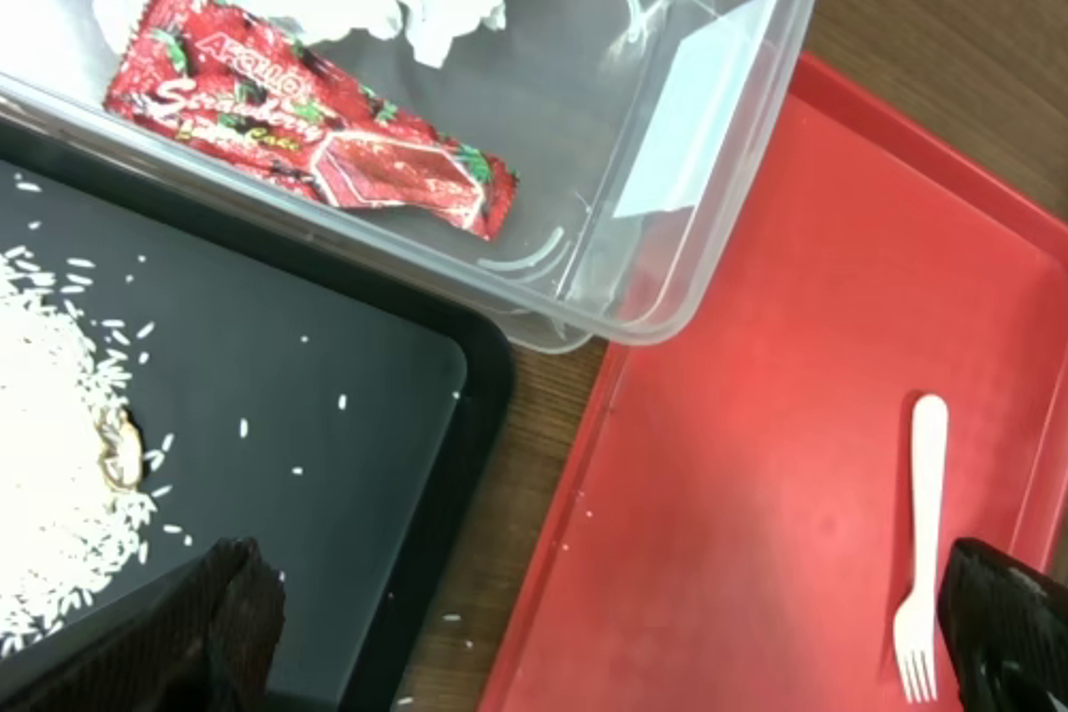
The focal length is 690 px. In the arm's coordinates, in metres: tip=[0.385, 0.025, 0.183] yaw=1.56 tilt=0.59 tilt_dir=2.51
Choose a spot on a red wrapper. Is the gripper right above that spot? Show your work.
Red wrapper: at (218, 84)
Where the gripper would land: (431, 420)
Error right in the image ≈ -0.075 m
Error up in the image ≈ 0.118 m
Image right, in the arm's axes = (cos(yaw), sin(yaw)) = (cos(1.56), sin(1.56)) = (0.011, 1.000)
Image up, in the arm's axes = (-sin(yaw), cos(yaw)) = (-1.000, 0.011)
Move = error right × image right + error up × image up = -0.075 × (0.011, 1.000) + 0.118 × (-1.000, 0.011) = (-0.119, -0.074) m
Target = tip + move = (0.385, 0.025) + (-0.119, -0.074) = (0.266, -0.049) m
Length of the move = √((-0.119)² + (-0.074)²) = 0.140 m
Lined up (within 0.02 m)? 0.140 ≥ 0.02, so no
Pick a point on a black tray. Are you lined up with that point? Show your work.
Black tray: at (237, 288)
Where the gripper would land: (431, 420)
Error right in the image ≈ -0.070 m
Error up in the image ≈ 0.049 m
Image right, in the arm's axes = (cos(yaw), sin(yaw)) = (cos(1.56), sin(1.56)) = (0.011, 1.000)
Image up, in the arm's axes = (-sin(yaw), cos(yaw)) = (-1.000, 0.011)
Move = error right × image right + error up × image up = -0.070 × (0.011, 1.000) + 0.049 × (-1.000, 0.011) = (-0.050, -0.069) m
Target = tip + move = (0.385, 0.025) + (-0.050, -0.069) = (0.335, -0.044) m
Length of the move = √((-0.050)² + (-0.069)²) = 0.085 m
Lined up (within 0.02 m)? 0.085 ≥ 0.02, so no
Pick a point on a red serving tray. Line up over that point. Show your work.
Red serving tray: at (904, 286)
Where the gripper would land: (431, 420)
Error right in the image ≈ 0.243 m
Error up in the image ≈ 0.063 m
Image right, in the arm's axes = (cos(yaw), sin(yaw)) = (cos(1.56), sin(1.56)) = (0.011, 1.000)
Image up, in the arm's axes = (-sin(yaw), cos(yaw)) = (-1.000, 0.011)
Move = error right × image right + error up × image up = 0.243 × (0.011, 1.000) + 0.063 × (-1.000, 0.011) = (-0.060, 0.244) m
Target = tip + move = (0.385, 0.025) + (-0.060, 0.244) = (0.325, 0.269) m
Length of the move = √((-0.060)² + 0.244²) = 0.251 m
Lined up before moving (within 0.02 m)? 0.251 ≥ 0.02, so no
